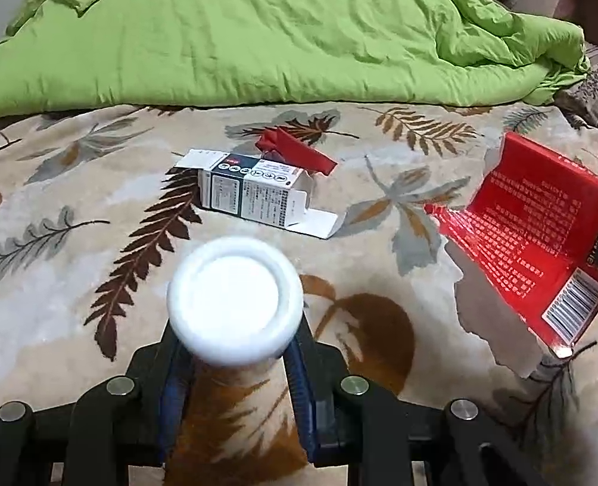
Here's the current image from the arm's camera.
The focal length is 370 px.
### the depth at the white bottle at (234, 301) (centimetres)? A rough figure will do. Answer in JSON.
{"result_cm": 8}

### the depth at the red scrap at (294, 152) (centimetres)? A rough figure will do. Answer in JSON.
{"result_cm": 29}

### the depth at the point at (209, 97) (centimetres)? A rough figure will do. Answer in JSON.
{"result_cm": 48}

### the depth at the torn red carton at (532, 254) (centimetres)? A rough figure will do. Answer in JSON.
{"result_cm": 13}

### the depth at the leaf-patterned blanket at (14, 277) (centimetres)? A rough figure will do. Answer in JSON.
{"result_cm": 21}

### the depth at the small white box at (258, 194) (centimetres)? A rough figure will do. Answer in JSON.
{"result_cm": 28}

